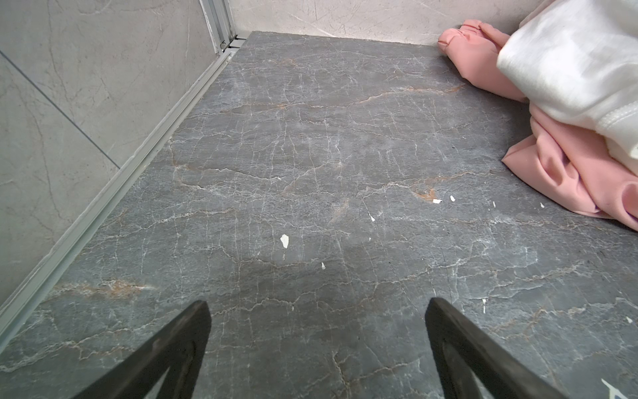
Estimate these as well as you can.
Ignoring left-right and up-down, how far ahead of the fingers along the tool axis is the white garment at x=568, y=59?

15.0 cm

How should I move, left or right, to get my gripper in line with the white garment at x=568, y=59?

right

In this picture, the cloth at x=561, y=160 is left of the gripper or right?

right

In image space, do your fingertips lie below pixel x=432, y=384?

no

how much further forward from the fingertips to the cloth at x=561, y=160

10.3 cm

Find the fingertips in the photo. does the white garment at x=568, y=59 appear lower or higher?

higher

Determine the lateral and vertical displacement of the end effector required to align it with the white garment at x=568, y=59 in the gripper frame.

21.3 cm right / 9.7 cm up

